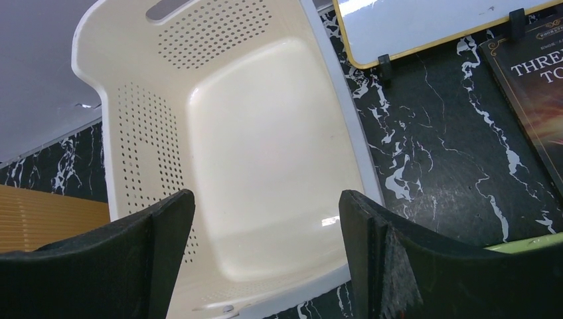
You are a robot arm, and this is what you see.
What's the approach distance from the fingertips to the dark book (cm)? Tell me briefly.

I'd say 21.5 cm.

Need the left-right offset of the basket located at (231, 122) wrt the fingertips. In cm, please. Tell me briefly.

From here, 6.8 cm left.

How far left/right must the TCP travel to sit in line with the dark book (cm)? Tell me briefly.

Should be 29.4 cm right.

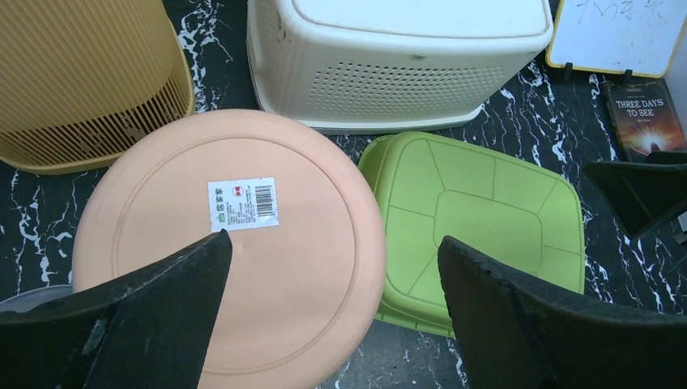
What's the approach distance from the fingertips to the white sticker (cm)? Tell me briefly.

I'd say 6.7 cm.

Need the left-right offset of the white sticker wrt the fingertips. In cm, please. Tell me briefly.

From here, 6.2 cm left.

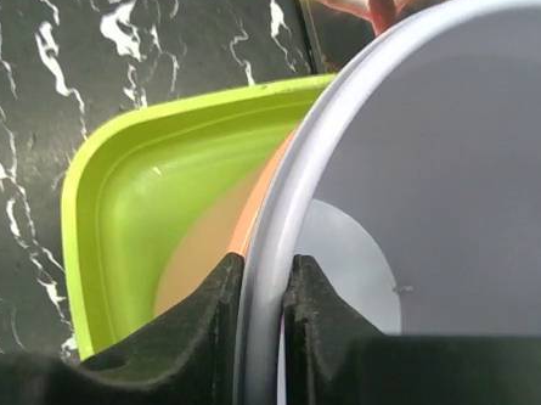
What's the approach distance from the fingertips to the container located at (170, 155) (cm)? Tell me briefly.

I'd say 19.7 cm.

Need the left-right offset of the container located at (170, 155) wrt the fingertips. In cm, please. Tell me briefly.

From here, 8.0 cm left.

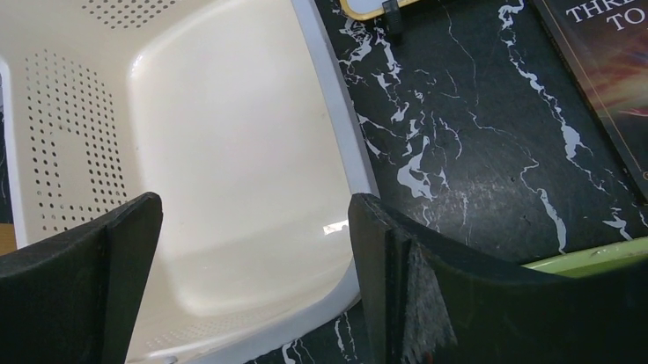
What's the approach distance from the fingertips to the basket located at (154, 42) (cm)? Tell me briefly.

I'd say 33.6 cm.

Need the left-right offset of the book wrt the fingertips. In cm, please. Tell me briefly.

From here, 27.3 cm right.

